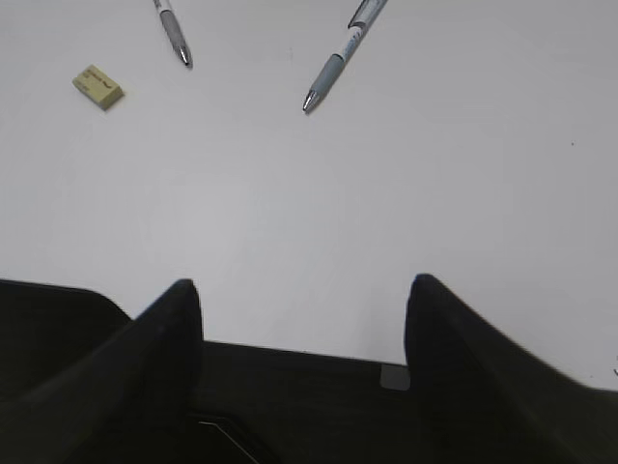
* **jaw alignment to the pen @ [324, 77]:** 2.0 centimeters right; 1.7 centimeters up
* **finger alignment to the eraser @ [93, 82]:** 15.7 centimeters left; 1.3 centimeters up
